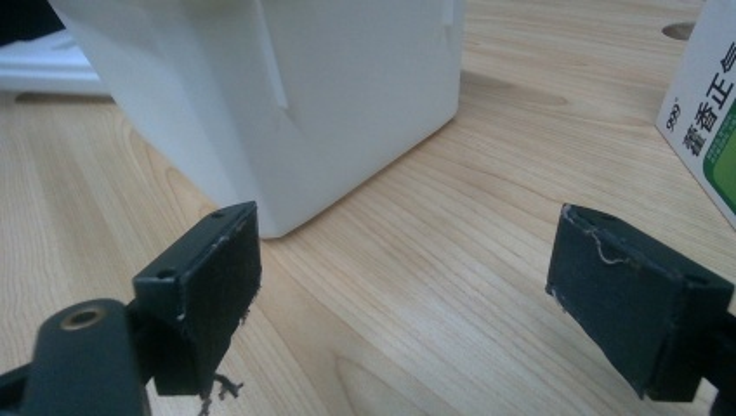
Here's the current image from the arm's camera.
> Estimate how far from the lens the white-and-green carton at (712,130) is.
The white-and-green carton at (712,130) sits about 6.8 inches away.
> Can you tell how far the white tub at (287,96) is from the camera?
Somewhere near 5.8 inches.
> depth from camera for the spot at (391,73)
Close to 7.2 inches.
